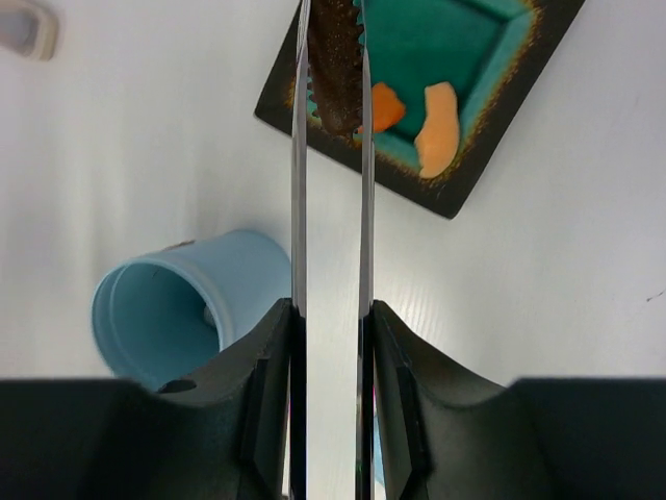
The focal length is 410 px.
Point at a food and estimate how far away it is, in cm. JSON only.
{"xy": [438, 140], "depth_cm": 34.2}
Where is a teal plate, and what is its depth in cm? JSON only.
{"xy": [489, 47], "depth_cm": 33.2}
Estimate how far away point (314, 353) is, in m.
0.426
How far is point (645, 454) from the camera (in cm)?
3.0
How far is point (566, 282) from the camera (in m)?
0.364
